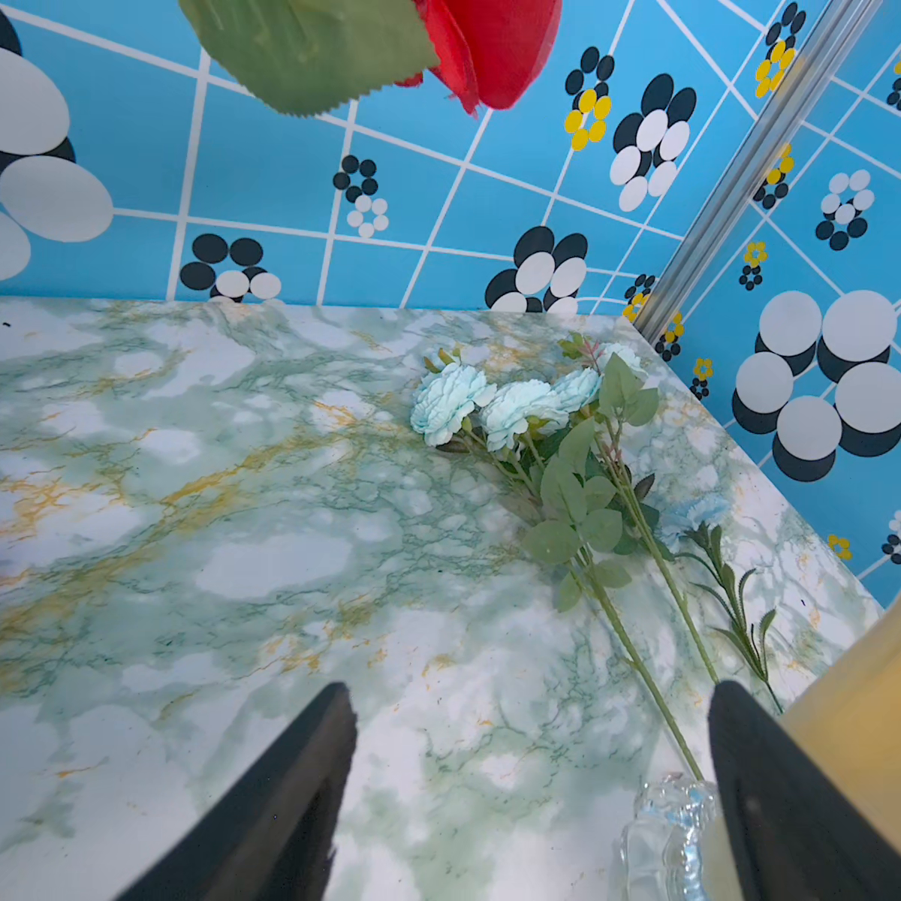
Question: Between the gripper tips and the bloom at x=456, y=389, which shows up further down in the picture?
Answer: The gripper tips

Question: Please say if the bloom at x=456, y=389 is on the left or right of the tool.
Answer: Left

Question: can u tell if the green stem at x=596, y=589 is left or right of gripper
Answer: Right

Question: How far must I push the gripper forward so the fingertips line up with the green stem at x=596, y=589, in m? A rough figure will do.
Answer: Approximately 0.22 metres

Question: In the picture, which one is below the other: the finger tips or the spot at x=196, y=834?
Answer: The spot at x=196, y=834

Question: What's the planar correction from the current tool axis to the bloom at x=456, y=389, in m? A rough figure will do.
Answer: 0.05 metres to the left, 0.07 metres down

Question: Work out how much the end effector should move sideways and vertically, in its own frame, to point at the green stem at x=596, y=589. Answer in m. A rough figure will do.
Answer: 0.06 metres to the right, 0.19 metres down

